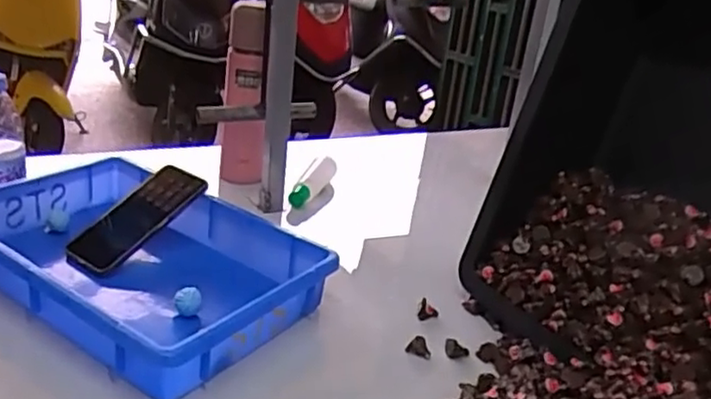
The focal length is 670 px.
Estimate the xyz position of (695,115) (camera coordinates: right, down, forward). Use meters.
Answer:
(0.322, -0.081, 0.664)

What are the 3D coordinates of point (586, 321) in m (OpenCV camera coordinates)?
(0.211, 0.112, 0.637)

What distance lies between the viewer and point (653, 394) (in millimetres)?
549

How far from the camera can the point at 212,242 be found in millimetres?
777

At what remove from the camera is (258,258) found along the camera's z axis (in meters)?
0.746

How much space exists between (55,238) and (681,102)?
67.5cm

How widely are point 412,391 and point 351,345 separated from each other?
0.330ft

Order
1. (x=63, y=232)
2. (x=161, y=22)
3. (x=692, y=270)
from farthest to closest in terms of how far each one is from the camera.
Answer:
1. (x=161, y=22)
2. (x=63, y=232)
3. (x=692, y=270)

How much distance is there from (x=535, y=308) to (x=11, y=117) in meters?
0.635

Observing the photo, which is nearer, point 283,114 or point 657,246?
point 657,246

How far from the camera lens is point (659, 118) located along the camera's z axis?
679 mm

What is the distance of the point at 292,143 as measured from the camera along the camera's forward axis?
1.152 meters

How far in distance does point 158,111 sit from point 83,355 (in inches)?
87.31

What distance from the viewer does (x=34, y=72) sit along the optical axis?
85.96 inches

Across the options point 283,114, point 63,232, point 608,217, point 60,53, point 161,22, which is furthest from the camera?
point 161,22

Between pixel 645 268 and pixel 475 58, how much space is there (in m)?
1.997

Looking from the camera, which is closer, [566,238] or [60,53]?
[566,238]

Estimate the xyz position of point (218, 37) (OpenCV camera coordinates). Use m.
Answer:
(-0.518, -0.612, 2.492)

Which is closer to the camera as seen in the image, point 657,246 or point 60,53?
point 657,246

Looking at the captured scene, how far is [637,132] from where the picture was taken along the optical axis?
0.696 metres

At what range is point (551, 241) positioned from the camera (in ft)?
2.302

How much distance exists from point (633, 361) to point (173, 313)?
0.418m

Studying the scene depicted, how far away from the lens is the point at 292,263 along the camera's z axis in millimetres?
712
